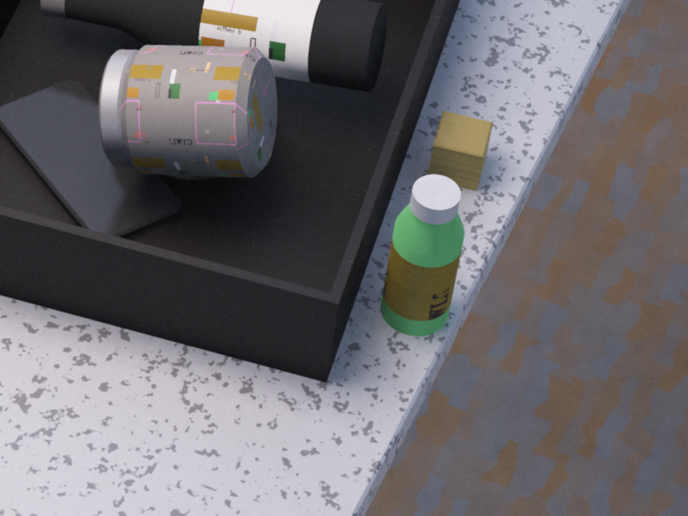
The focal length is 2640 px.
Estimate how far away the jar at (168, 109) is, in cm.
174.5
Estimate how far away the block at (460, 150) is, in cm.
177.7
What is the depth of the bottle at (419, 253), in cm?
162.2
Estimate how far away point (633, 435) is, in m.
2.870
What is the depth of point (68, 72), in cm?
181.1
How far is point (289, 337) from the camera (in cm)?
163.0
